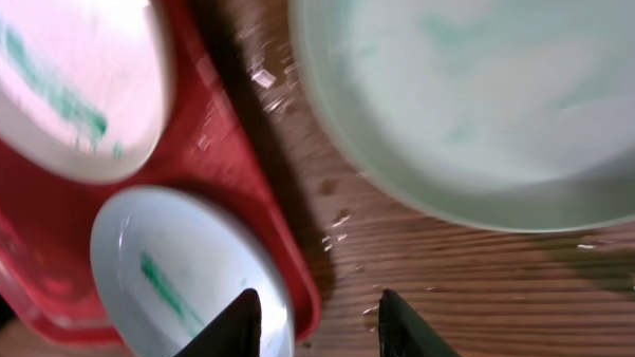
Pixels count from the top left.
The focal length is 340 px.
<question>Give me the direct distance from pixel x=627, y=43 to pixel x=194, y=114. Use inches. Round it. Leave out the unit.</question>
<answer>8</answer>
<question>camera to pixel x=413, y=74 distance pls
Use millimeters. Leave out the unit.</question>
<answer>160</answer>
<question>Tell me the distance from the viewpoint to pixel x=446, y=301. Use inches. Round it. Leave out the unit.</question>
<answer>8</answer>
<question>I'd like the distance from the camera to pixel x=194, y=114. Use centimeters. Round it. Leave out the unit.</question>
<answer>21</answer>
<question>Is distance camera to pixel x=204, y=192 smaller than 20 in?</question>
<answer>Yep.</answer>
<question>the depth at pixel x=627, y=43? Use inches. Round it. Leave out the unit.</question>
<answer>5</answer>
